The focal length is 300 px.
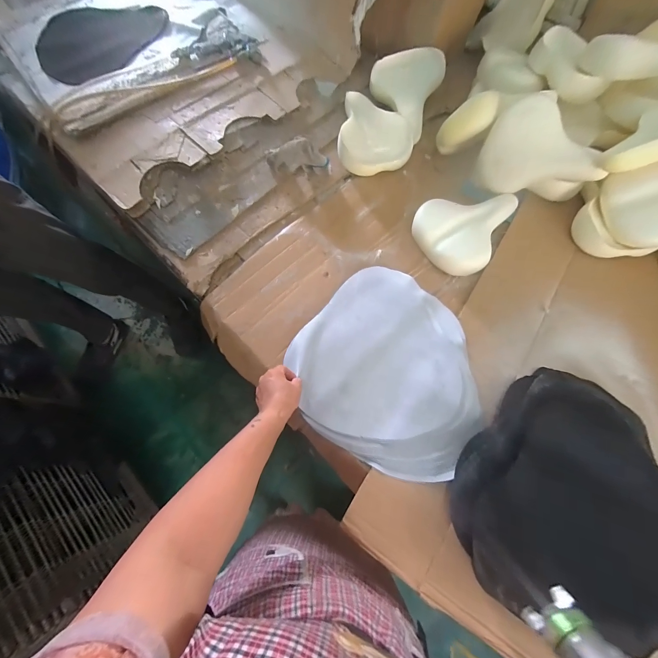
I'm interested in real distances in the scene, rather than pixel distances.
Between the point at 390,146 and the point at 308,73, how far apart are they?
14.54 inches

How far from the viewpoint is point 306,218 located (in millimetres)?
737

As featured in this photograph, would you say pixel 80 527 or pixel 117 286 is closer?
pixel 80 527

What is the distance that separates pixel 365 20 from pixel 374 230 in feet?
2.084

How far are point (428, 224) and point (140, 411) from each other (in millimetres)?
1201

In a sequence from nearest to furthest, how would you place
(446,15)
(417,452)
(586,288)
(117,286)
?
(417,452), (586,288), (446,15), (117,286)

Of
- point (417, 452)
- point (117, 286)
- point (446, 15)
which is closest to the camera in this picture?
point (417, 452)

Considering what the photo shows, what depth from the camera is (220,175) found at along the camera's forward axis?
0.742 metres

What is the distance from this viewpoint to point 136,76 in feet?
2.569

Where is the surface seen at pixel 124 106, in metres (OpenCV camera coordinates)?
(-0.517, -0.560, 0.753)

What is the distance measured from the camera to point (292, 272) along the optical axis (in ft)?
2.251

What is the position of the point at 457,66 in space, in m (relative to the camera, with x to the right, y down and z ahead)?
(0.394, -0.807, 0.939)

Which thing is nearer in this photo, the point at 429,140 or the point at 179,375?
the point at 429,140

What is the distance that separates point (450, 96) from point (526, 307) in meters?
0.689

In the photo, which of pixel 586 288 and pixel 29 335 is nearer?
pixel 586 288

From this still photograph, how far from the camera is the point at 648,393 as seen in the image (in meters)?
0.601

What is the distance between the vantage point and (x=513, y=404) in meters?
0.570

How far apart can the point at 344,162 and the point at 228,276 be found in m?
0.407

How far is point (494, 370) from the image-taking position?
0.604m

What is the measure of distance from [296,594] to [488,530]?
29.0 centimetres

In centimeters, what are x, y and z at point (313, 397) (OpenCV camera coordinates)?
(-3.1, 13.0, 57.9)

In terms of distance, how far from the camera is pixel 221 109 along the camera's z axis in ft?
2.540

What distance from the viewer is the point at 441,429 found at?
555mm
